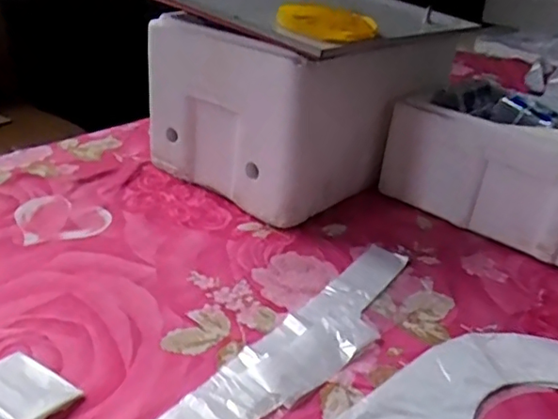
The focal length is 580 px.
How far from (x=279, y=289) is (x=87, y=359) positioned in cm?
22.3

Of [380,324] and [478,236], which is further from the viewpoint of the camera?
[478,236]

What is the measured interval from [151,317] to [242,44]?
0.335m

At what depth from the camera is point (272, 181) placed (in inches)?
29.26

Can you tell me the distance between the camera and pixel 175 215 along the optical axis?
0.770m

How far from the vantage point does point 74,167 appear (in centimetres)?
85.1

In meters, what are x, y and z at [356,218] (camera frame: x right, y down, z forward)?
(0.107, 0.012, 0.804)

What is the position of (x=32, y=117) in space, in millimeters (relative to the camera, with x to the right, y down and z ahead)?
(-636, -237, 1471)

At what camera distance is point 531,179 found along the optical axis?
74.6cm

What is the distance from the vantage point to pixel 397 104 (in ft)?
2.620

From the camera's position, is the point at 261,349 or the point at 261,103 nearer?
the point at 261,349

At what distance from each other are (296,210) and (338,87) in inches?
6.59

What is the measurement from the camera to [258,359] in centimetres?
54.0

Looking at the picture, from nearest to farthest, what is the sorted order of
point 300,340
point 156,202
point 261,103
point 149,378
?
point 149,378, point 300,340, point 261,103, point 156,202

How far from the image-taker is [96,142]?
0.942 meters

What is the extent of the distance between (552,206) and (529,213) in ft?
0.096

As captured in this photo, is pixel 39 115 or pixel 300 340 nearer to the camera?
pixel 300 340

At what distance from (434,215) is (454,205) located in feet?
0.138

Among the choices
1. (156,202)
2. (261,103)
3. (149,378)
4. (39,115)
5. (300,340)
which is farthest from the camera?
(39,115)

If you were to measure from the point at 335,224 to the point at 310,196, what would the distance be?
5.1 centimetres

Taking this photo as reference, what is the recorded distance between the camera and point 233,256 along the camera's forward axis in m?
0.692

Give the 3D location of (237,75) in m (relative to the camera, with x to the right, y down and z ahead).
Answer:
(-0.052, -0.167, 0.714)

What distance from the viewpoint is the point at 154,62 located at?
79.7 centimetres
